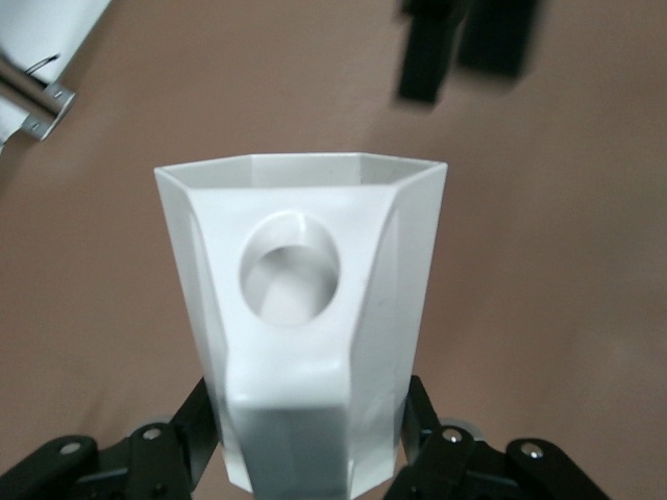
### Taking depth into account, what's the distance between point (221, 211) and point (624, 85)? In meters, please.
Roughly 0.741 meters

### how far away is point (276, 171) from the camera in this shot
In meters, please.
Roughly 0.191 meters

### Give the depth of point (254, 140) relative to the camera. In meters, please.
Roughly 0.595 meters

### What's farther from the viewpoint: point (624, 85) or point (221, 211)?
Point (624, 85)

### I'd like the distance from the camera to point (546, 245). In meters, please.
Roughly 0.590 meters

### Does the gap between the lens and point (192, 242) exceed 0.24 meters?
Nope

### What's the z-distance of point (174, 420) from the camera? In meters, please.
Roughly 0.121 meters

